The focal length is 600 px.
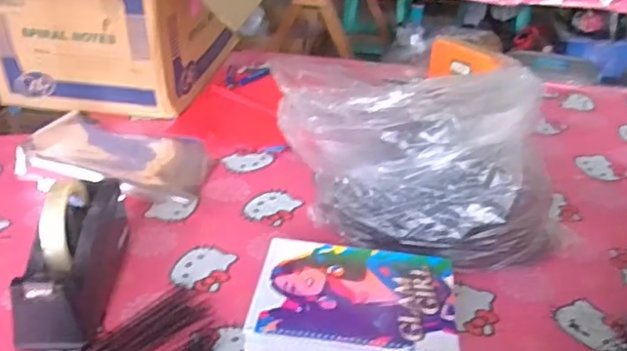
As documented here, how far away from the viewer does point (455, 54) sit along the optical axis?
1.17 m

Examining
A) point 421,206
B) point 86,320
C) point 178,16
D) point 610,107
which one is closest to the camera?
point 86,320

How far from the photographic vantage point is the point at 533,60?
2.57m

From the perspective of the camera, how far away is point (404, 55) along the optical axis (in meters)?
2.55

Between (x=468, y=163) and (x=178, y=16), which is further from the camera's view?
(x=178, y=16)

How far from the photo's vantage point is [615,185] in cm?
95.5

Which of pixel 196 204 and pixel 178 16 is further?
pixel 178 16

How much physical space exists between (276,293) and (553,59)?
218.1 centimetres

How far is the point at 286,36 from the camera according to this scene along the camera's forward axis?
2.56 meters

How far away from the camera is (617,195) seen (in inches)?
36.52

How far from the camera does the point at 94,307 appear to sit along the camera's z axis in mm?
660

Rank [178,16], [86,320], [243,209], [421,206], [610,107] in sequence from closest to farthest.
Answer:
[86,320] → [421,206] → [243,209] → [178,16] → [610,107]

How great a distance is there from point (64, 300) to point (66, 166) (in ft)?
1.22

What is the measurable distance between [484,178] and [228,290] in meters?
0.33

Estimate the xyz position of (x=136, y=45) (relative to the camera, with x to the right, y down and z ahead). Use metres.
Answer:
(-0.299, -0.220, 1.013)

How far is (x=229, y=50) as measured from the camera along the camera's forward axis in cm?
141.0

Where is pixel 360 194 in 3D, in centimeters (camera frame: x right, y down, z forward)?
(5.9, 2.4, 74.3)

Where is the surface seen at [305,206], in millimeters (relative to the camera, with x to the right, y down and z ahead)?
(-12, 44, 867)

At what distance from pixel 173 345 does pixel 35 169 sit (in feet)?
1.36

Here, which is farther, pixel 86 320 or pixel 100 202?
pixel 100 202

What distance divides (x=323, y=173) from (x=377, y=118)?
123 mm

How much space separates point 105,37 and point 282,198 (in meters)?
0.43

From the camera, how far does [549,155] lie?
1.00 metres
